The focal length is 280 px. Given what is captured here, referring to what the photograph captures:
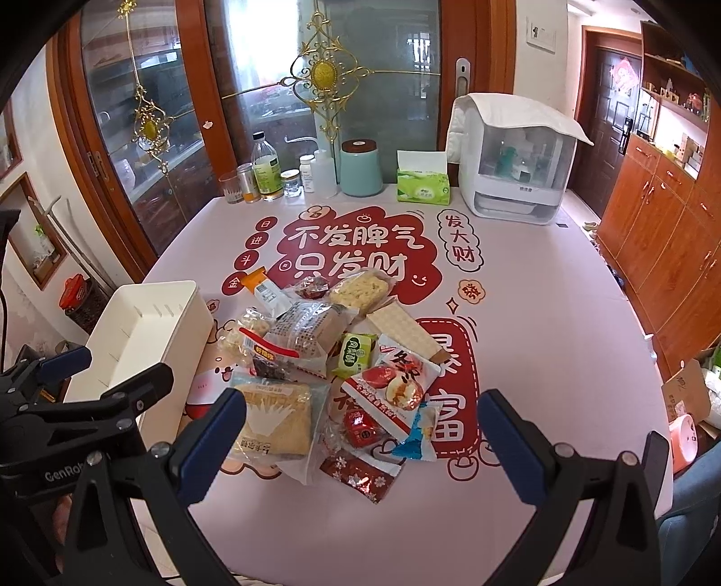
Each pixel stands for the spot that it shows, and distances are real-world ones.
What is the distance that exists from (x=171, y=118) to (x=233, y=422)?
3.285 ft

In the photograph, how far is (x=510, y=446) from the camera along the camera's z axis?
7.7 cm

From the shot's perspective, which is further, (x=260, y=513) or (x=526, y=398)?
(x=526, y=398)

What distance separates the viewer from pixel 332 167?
62.5 centimetres

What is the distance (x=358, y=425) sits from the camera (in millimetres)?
286

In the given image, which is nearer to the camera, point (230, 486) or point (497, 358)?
point (230, 486)

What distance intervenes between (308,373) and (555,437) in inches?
13.99

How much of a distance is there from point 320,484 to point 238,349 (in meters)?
0.22

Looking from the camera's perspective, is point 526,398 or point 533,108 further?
point 533,108

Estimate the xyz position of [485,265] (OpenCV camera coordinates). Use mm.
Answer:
(236, -85, 484)

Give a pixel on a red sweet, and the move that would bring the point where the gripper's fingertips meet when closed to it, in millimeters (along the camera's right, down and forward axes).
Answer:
(361,428), offset (-2, 94, 155)

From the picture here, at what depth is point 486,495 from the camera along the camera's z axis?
24.5 centimetres

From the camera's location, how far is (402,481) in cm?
27.0

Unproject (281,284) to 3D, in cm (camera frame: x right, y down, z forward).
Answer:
(-14.4, -4.7, 48.0)

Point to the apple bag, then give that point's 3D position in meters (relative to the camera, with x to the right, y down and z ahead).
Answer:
(392, 388), at (0.034, 0.085, 0.291)

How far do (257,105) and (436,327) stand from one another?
0.74 metres

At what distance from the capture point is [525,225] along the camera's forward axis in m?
0.57

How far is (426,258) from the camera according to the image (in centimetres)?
50.2

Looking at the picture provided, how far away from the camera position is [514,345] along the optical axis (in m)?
0.37
